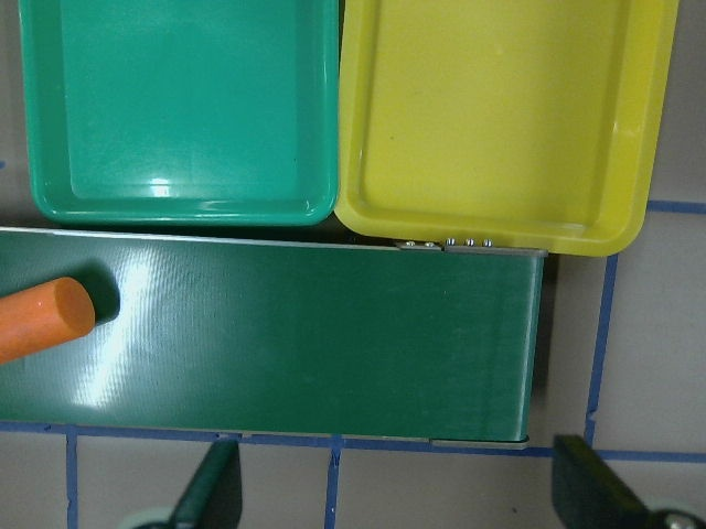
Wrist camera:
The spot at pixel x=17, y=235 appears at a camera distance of 0.38 meters.
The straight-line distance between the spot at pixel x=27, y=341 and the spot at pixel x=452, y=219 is 0.34 meters.
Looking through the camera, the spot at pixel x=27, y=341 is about 0.37 meters away.
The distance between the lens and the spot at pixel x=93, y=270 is 0.39 meters.
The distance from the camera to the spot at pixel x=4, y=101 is 0.43 meters.
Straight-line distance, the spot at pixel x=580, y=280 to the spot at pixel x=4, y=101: 0.53 meters.
